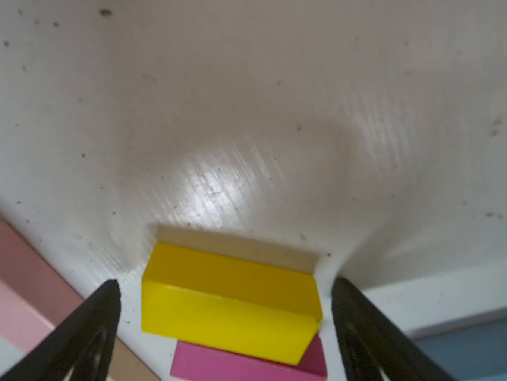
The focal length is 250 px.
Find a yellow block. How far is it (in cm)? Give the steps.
Pixel: (236, 305)
Endpoints: (142, 285), (319, 323)
Span in pixels = √((319 − 142)² + (323 − 285)²) = 181 px
Physical span ≈ 6.0 cm
Distance = focal length × physical span ÷ span in pixels = 250 × 6.0 ÷ 181 = 8.3 cm
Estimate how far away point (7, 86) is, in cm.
7.3
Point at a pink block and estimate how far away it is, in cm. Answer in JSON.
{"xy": [2, 282], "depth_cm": 9.4}
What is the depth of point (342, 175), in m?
0.08
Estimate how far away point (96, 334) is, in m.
0.08
